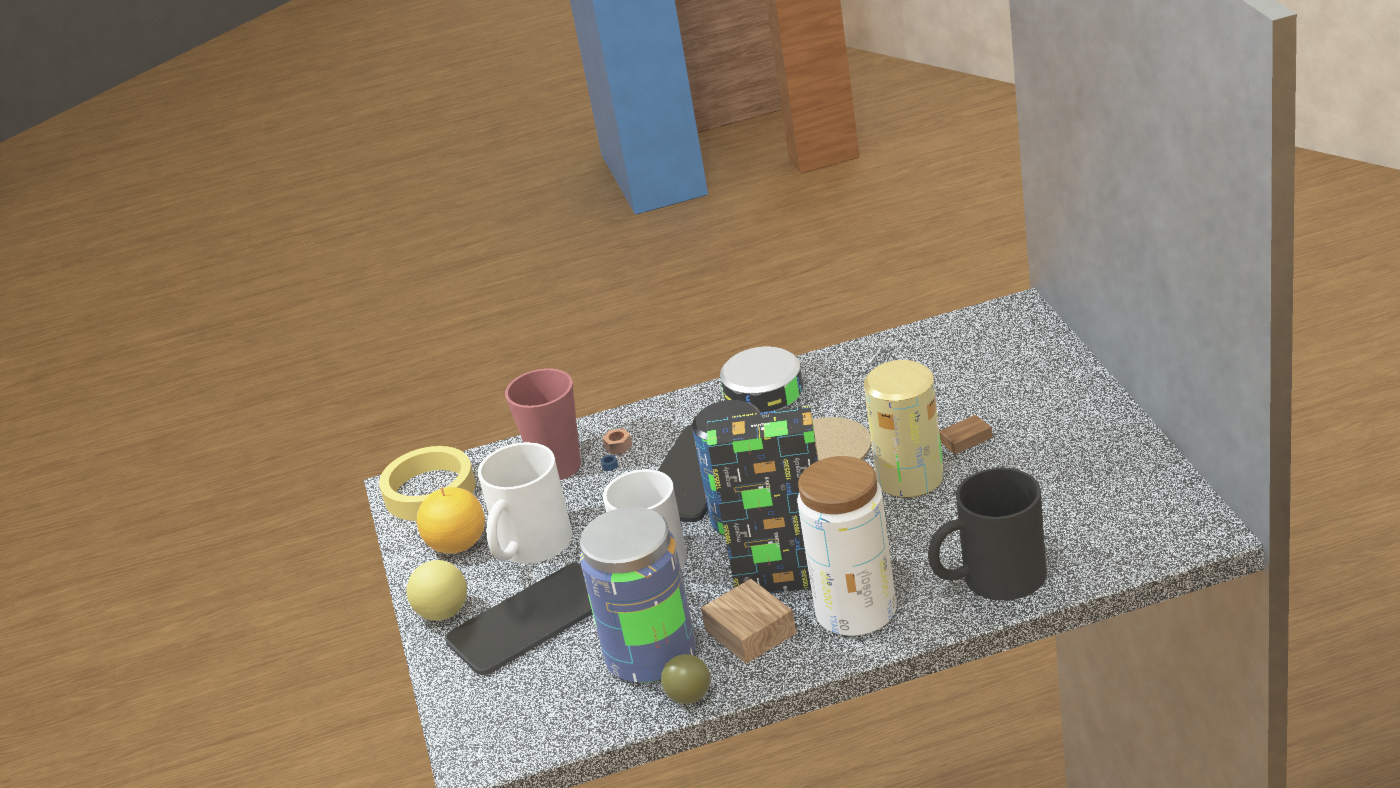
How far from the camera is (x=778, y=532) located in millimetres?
1777

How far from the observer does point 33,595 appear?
11.176 ft

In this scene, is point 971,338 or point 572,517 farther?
point 971,338

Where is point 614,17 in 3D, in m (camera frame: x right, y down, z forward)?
(-0.173, -0.760, 3.973)

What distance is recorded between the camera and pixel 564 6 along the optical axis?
5256 mm

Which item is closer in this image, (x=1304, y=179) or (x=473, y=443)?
(x=473, y=443)

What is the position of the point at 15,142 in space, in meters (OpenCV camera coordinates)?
(-1.764, -0.648, 5.070)

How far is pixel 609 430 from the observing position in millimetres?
2057

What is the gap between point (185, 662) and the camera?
3187 mm

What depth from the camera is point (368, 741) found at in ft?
9.717

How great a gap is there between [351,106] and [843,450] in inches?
126.53

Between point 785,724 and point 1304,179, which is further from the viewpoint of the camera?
point 1304,179

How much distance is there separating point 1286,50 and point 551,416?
811mm

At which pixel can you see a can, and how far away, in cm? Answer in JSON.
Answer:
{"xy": [904, 428], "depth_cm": 185.5}

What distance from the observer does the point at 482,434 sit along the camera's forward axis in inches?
141.95

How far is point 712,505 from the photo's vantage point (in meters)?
1.883

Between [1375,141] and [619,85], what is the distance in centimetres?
151.5

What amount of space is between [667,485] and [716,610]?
14.9cm
